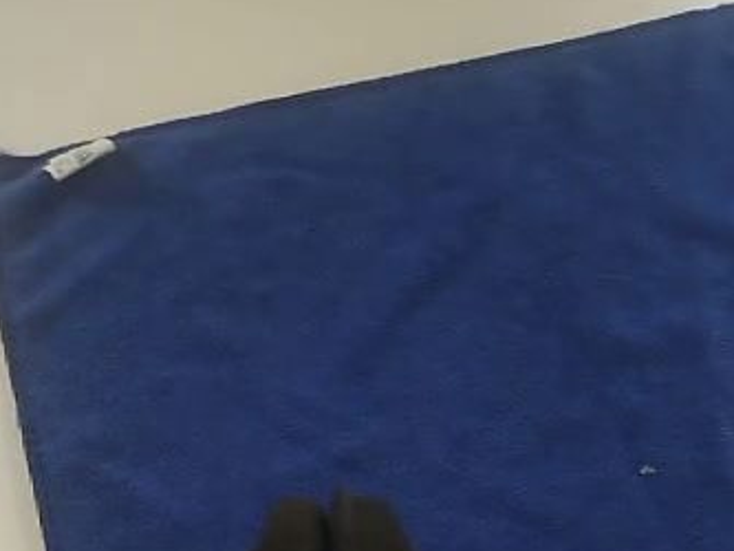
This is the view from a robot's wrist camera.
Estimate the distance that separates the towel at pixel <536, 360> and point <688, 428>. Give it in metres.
Around 0.056 metres.
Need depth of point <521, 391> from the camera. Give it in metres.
Somewhere near 0.382 metres.
